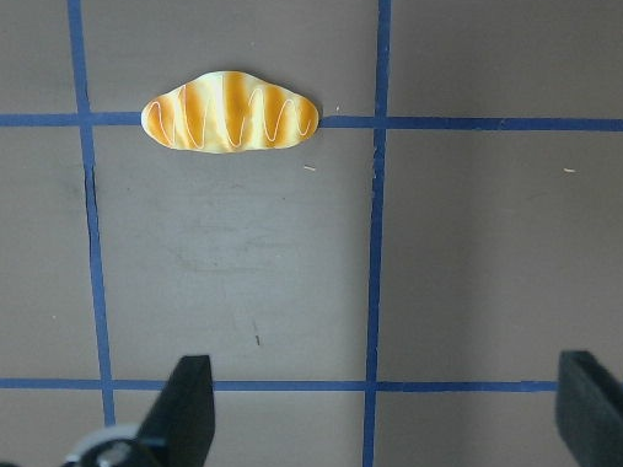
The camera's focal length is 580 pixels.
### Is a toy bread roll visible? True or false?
True.

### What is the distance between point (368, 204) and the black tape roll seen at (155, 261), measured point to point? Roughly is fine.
Black tape roll not visible.

